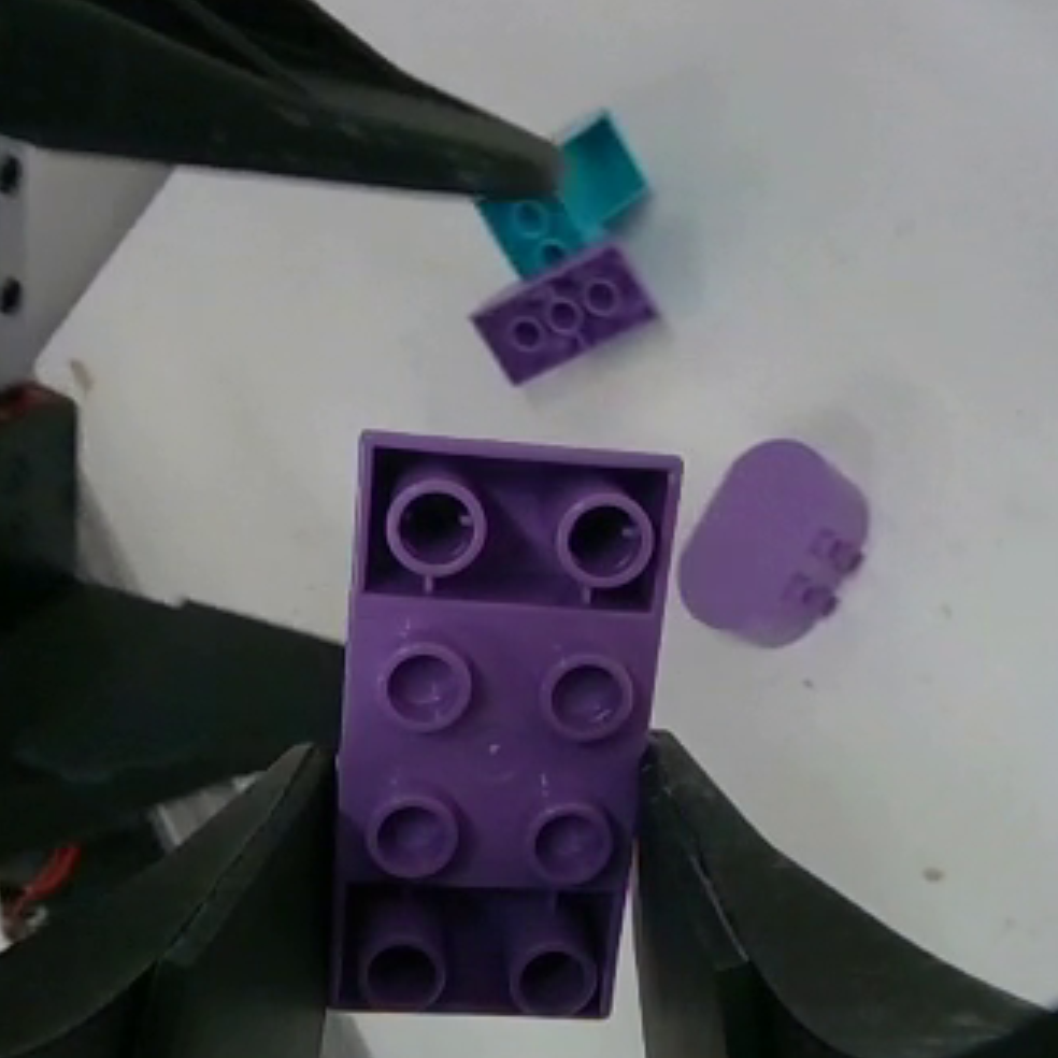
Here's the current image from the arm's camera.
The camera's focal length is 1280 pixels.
- the purple brick span across (cm): 3
- the purple brick major axis length (cm): 6
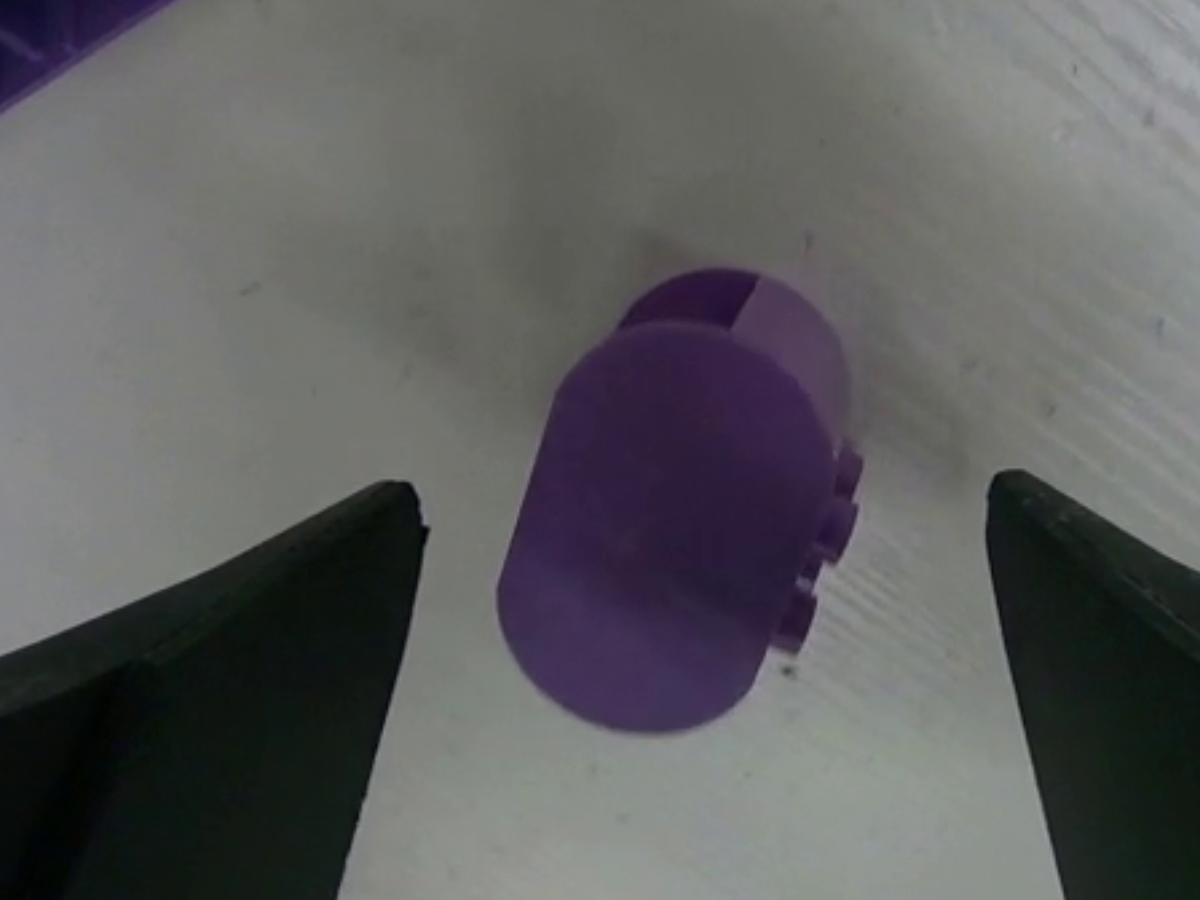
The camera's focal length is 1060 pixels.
- the rounded purple lego span across (cm): 4
- the rounded purple lego major axis length (cm): 7
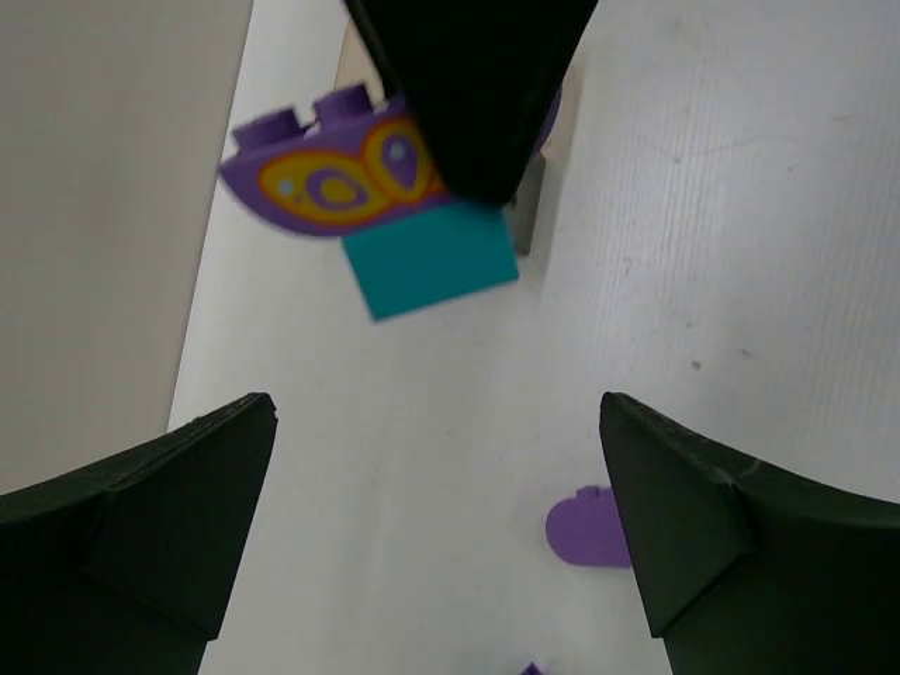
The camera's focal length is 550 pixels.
- the teal brick span across (cm): 2
- the teal brick major axis length (cm): 3
